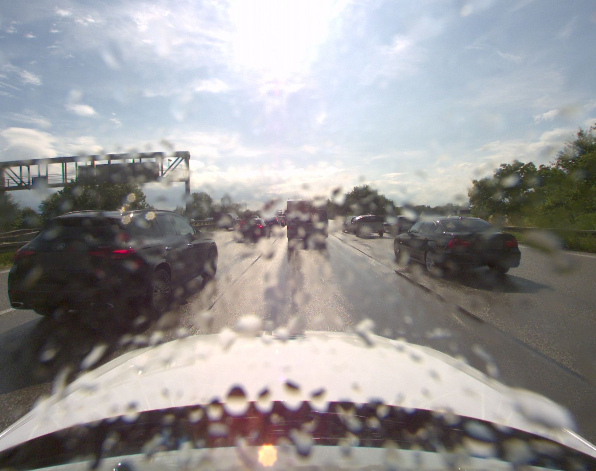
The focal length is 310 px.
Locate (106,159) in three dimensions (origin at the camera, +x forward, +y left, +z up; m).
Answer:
(30.06, 19.85, 7.71)

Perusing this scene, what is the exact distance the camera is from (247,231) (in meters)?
18.1

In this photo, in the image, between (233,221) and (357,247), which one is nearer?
(357,247)

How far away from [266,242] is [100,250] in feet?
46.8

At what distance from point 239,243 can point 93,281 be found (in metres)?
14.0

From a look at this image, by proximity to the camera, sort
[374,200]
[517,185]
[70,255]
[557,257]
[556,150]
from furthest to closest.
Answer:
[374,200] → [517,185] → [556,150] → [557,257] → [70,255]

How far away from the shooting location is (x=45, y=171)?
3009 cm

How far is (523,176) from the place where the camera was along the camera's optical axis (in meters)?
31.8

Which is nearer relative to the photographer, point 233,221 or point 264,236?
point 264,236

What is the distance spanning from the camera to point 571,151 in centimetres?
1983

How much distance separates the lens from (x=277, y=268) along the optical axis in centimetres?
882

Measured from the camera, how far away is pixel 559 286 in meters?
6.64

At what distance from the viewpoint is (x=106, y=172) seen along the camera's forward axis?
1191 inches

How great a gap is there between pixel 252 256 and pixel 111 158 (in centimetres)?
2608

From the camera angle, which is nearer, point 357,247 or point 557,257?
point 557,257

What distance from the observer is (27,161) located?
96.4ft

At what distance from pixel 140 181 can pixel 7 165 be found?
1447cm

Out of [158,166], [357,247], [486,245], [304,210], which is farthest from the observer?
[158,166]

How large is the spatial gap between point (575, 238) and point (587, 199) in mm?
7975

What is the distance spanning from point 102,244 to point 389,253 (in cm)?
1060

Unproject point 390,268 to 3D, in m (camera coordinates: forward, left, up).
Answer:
(9.00, -2.52, -0.89)

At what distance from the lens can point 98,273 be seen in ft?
12.0

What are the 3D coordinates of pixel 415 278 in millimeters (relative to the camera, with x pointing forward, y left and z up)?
(7544, -2675, -964)
